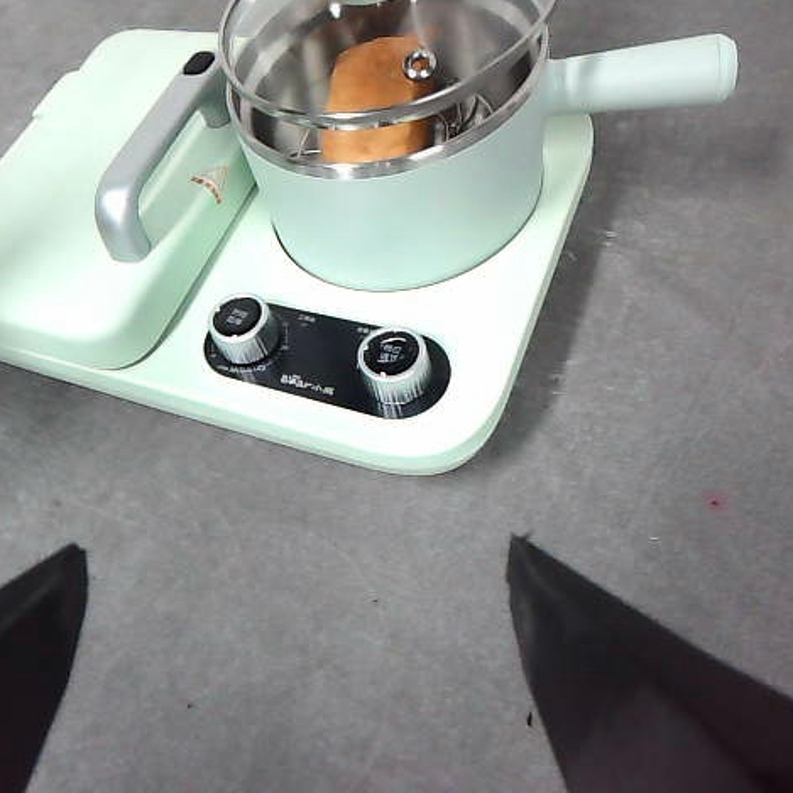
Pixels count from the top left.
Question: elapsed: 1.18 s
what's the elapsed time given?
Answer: The elapsed time is 1.18 s.

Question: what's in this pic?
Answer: A mint green countertop cooker with a handled pot and a closed cooking plate, seen from above on a grey surface.

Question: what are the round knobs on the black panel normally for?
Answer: Adjusting the cooker's settings

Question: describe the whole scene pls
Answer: A pale green two-part cooking appliance sits on a grey surface, with a closed lidded section on the left and a pot holding an orange-brown item on the right. Two silver-rimmed knobs are set in a black panel at the front. Two dark gripper fingers reach in from the bottom corners.

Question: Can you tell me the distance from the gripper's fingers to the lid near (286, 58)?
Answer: Approx. 13.2 inches.

